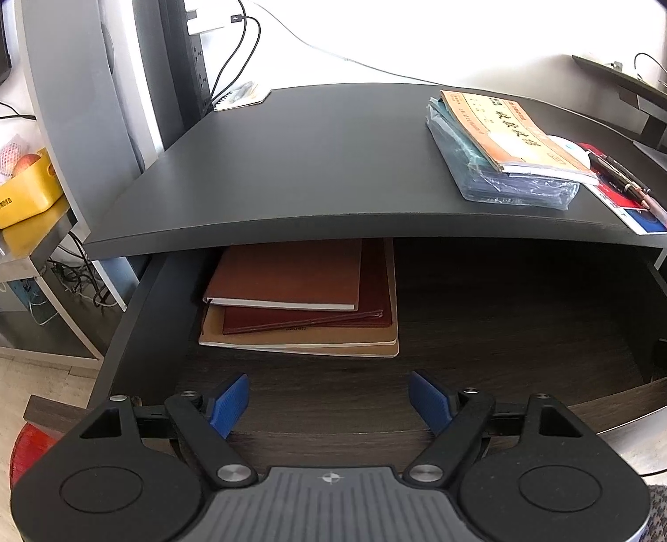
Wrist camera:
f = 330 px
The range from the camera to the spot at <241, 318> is 291 mm.
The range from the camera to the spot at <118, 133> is 384 mm.
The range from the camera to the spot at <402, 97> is 439 mm.
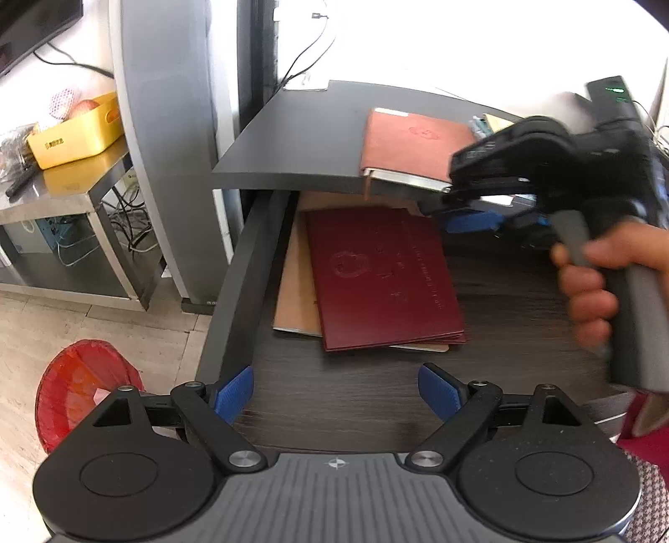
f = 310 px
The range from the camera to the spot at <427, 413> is 273 mm.
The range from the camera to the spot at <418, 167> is 263 mm.
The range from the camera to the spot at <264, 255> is 320 mm.
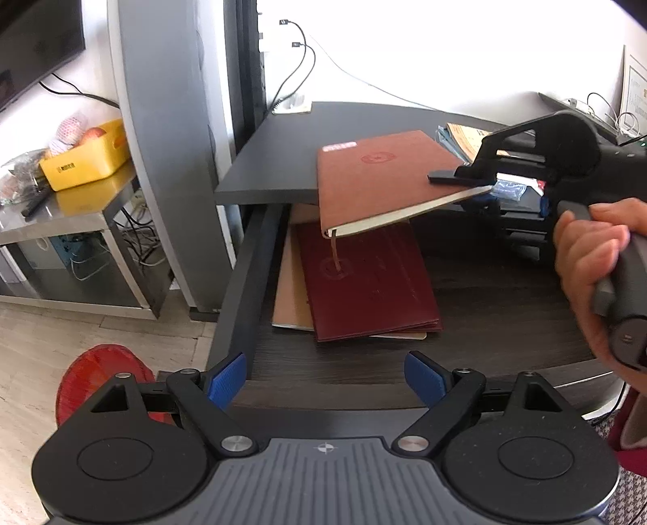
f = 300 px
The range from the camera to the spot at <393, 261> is 404 mm.
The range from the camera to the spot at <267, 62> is 511 mm.
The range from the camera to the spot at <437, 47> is 496 mm.
